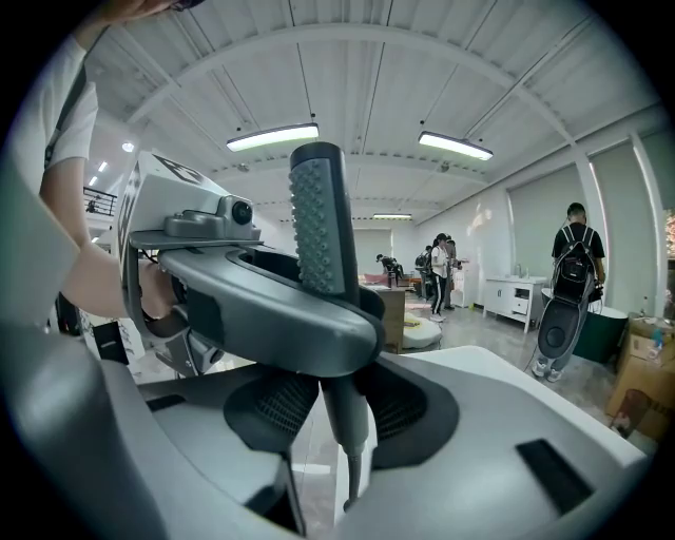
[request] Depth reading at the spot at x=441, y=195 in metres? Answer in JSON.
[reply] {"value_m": 4.34}
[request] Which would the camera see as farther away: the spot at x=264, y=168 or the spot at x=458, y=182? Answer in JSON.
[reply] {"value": "spot at x=458, y=182"}
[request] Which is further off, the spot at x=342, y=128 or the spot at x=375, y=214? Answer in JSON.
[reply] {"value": "spot at x=375, y=214"}
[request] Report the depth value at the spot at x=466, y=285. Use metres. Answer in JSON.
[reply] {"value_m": 3.92}
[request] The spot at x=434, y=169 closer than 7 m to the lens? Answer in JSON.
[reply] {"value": true}
